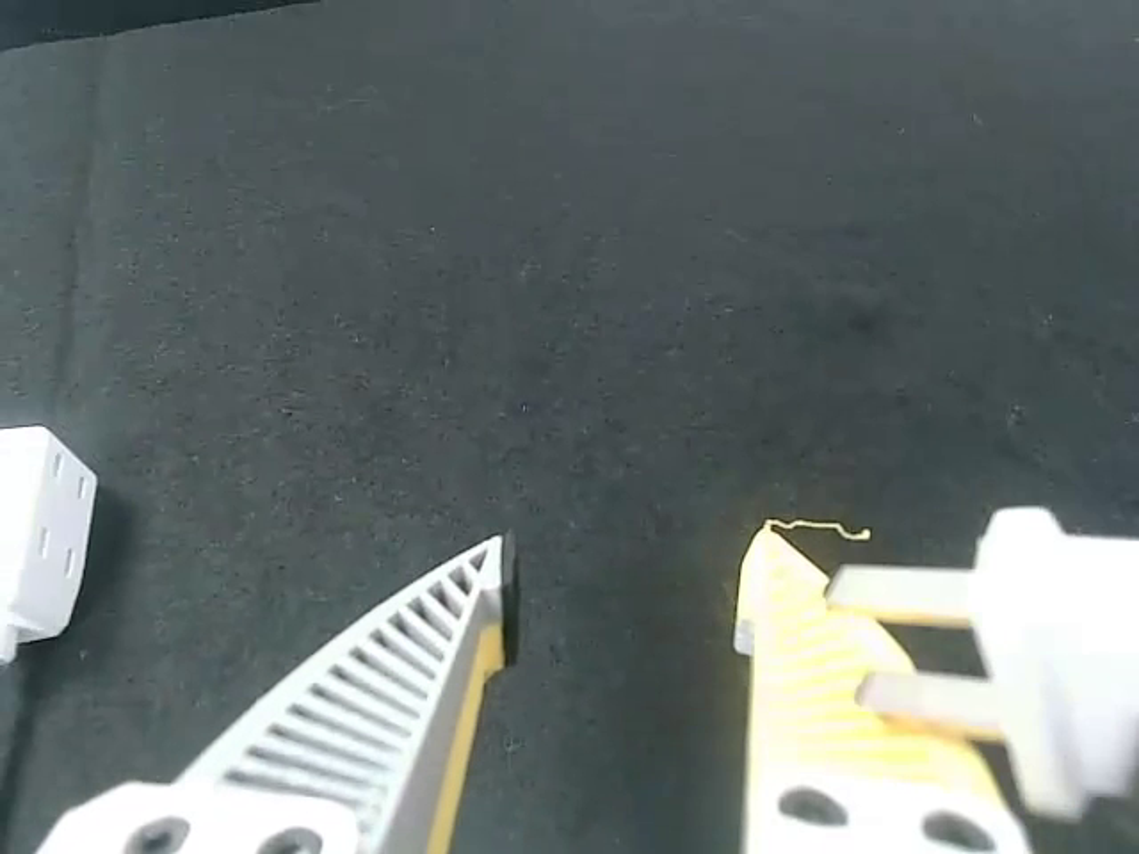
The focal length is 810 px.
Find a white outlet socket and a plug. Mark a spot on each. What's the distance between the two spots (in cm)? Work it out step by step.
White outlet socket: pixel (38, 534), depth: about 20.3 cm
Plug: pixel (1054, 662), depth: about 7.5 cm
Difference across the image: about 17.5 cm
Depth difference = 20.3 - 7.5 = 12.8 cm
Distance = sqrt(difference across the image^2 + depth difference^2) = sqrt(17.5^2 + 12.8^2) = 21.7 cm
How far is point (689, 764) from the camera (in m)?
0.190
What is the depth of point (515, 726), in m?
0.195
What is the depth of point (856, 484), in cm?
23.1
